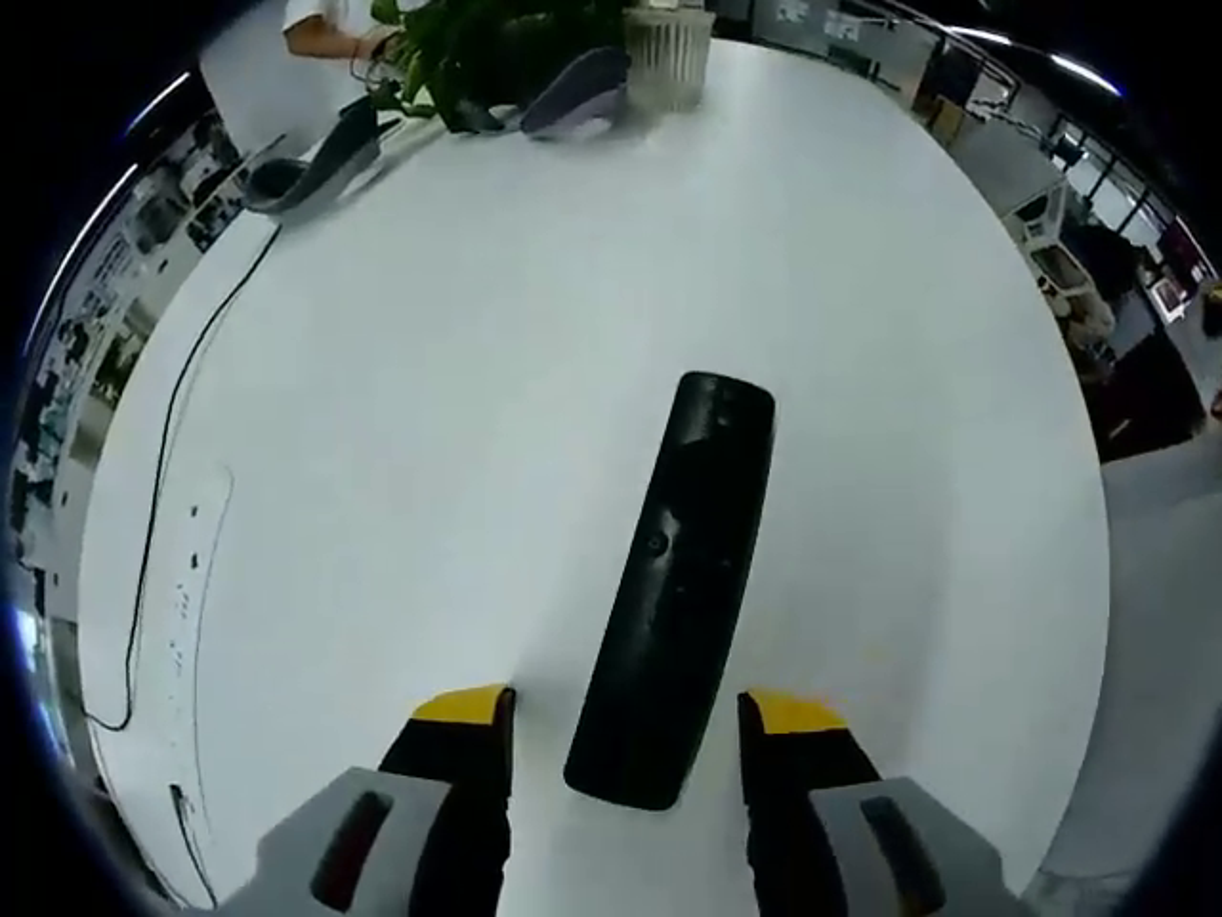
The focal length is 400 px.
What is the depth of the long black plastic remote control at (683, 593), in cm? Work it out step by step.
Actual span ≈ 4.0 cm
Endpoints: (622, 575), (739, 610)
Span in the image = √((739 − 622)² + (610 − 575)²) = 122 px
Depth = focal length × actual span / span in the image = 400 × 4.0 / 122 = 13.1 cm
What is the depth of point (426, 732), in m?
0.074
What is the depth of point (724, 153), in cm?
23.8
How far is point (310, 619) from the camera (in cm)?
13.5
